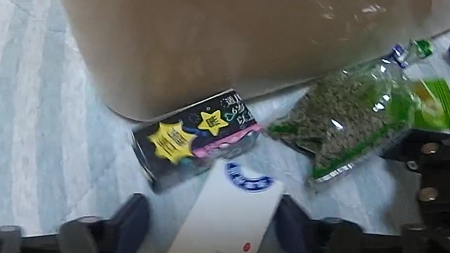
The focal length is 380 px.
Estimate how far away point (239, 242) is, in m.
0.128
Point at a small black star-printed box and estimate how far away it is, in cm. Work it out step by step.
Pixel: (179, 145)
Opposite edges: (139, 162), (251, 114)
Apparent size = sqrt((251 - 139)**2 + (162 - 114)**2) = 122 px
True size ~ 5.1 cm
Depth = focal length * true size / apparent size = 380 * 5.1 / 122 = 15.9 cm
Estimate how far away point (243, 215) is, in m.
0.133
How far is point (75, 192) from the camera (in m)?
0.154
